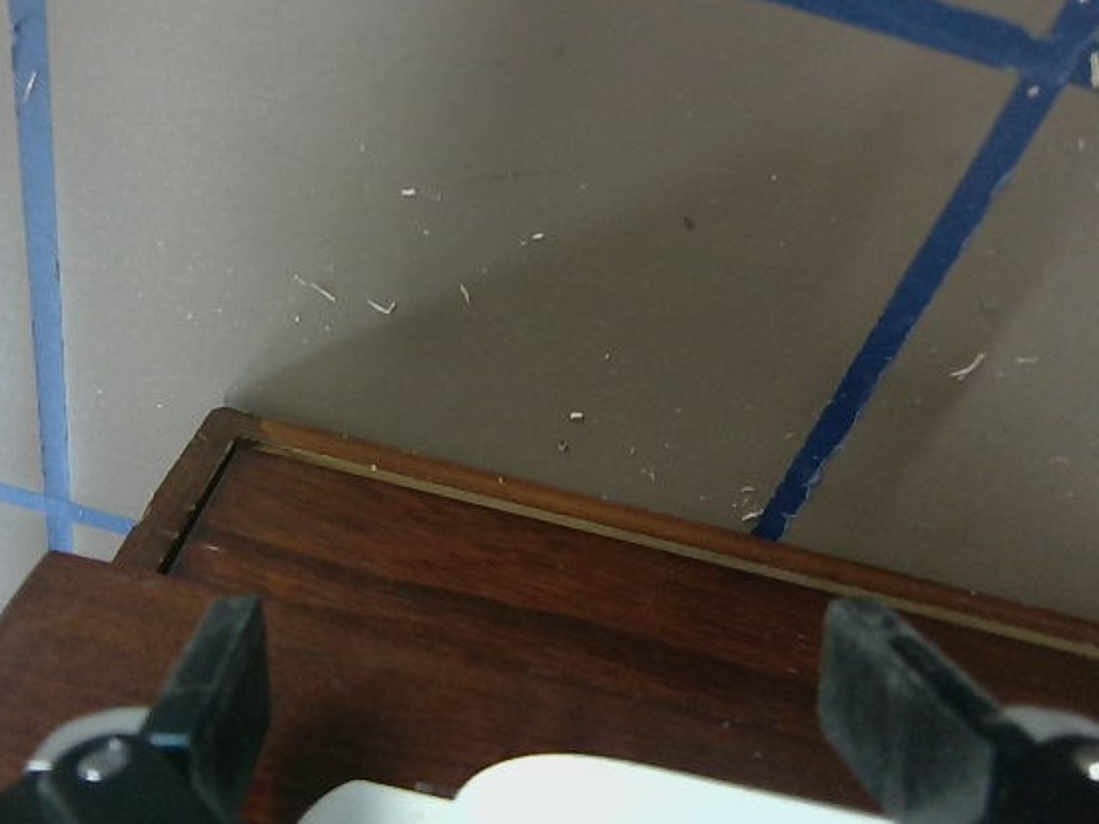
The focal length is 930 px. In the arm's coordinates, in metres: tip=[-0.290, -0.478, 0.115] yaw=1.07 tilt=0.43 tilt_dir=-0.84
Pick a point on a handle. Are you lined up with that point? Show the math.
Handle: at (621, 809)
Where the gripper would land: (588, 275)
Gap right in the image ≈ 0.017 m
Gap up in the image ≈ -0.054 m
Image right, in the arm's axes = (cos(yaw), sin(yaw)) = (cos(1.07), sin(1.07)) = (0.480, 0.877)
Image up, in the arm's axes = (-sin(yaw), cos(yaw)) = (-0.877, 0.480)
Move = gap right × image right + gap up × image up = 0.017 × (0.480, 0.877) + (-0.054) × (-0.877, 0.480) = (0.056, -0.011) m
New position = tip + move = (-0.290, -0.478) + (0.056, -0.011) = (-0.234, -0.489) m
Distance to move = √(0.056² + (-0.011)²) = 0.057 m
Lined up (within 0.02 m)? 0.057 ≥ 0.02, so no
